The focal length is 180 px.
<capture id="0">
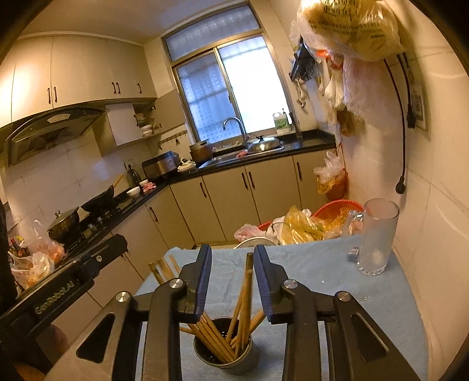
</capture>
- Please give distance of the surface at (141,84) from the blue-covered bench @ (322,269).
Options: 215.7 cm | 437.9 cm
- 215.7 cm
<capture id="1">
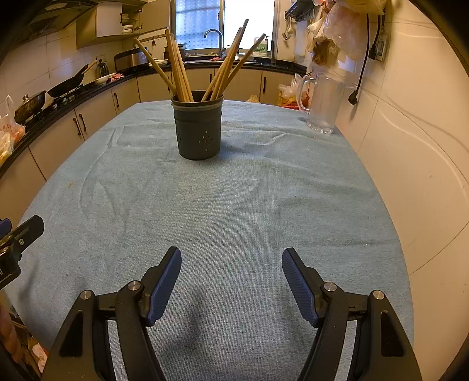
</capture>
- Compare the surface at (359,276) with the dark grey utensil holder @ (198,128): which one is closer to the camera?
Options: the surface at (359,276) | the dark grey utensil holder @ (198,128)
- the surface at (359,276)
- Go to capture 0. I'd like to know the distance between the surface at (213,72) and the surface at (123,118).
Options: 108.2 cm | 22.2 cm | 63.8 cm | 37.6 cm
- 108.2 cm
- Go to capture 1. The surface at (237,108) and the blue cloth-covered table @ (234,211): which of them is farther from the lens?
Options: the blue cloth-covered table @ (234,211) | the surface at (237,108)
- the surface at (237,108)
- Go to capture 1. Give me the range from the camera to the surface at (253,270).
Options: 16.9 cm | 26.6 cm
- 16.9 cm
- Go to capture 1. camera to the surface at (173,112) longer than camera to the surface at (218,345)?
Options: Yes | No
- Yes
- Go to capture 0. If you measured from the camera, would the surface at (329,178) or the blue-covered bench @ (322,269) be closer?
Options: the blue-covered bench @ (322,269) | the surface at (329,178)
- the blue-covered bench @ (322,269)
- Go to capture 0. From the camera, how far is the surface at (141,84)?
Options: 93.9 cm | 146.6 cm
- 146.6 cm
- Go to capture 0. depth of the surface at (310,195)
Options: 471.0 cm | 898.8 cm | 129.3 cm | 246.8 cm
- 129.3 cm
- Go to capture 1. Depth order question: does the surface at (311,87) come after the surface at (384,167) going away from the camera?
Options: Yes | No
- Yes
